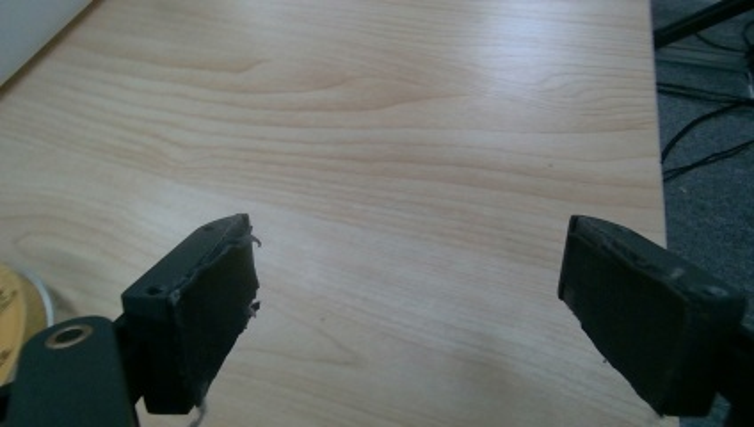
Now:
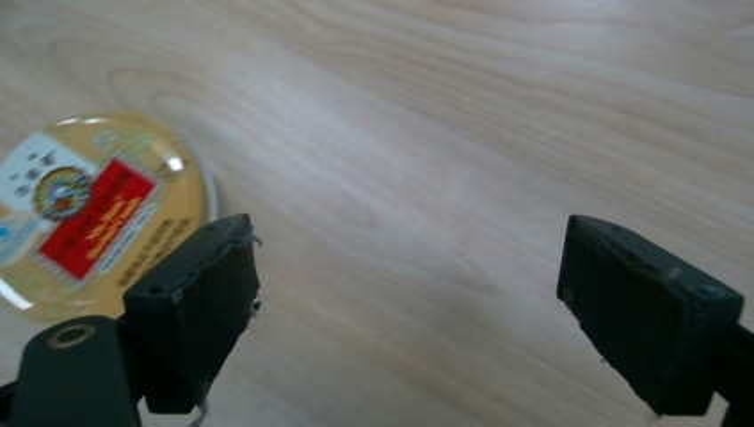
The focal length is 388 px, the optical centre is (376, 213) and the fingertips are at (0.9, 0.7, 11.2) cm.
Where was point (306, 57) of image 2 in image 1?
[168, 177]
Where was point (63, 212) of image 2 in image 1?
out of view
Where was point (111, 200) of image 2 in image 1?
out of view
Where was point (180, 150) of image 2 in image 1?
[10, 282]
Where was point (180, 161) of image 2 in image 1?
[9, 292]
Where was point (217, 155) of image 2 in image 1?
[74, 281]
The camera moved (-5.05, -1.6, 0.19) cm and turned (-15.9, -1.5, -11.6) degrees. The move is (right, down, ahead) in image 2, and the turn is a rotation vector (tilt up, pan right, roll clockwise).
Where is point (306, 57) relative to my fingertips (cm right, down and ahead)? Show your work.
Same point in image 1: (168, 177)
Lens distortion: small
With the camera's turn undone = (168, 177) rotated by (15.9, 1.5, 11.6) degrees = (188, 20)
Disparity in x = 188 - 306 = -118 px
Pixels from centre = 188 - 376 = -188 px
Depth = (focal length × move right - pixels from centre × move ahead) / disparity = (388 × (-5.05) - (-188) × 0.19) / (-118) = (-1959.4 - (-35.72)) / (-118) = -1923.68 / (-118) = 16.3 cm
Right of the camera = (x - centre x) × depth / focal length = (306 - 376) × 16.3 / 388 = -2.9 cm
Down from the camera = (y - centre y) × depth / focal length = (57 - 213) × 16.3 / 388 = -6.6 cm
Offset = (right, down, depth) - fingertips = (-2.9, -6.6, 16.3) - (0.9, 0.7, 11.2) = (-3.8, -7.3, 5.1) cm
Between the fingers? no
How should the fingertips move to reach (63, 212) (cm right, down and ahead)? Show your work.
Same point in image 1: out of view, so can't triangulate
Depth by eye ≈ 11.8 cm
Right of the camera = (x - centre x) × depth / focal length = (63 - 376) × 11.8 / 388 = -9.5 cm
Down from the camera = (y - centre y) × depth / focal length = (212 - 213) × 11.8 / 388 = 0.0 cm
Offset = (right, down, depth) - fingertips = (-9.5, 0.0, 11.8) - (0.9, 0.7, 11.2) = (-10.4, -0.7, 0.6) cm
Between the fingers? no
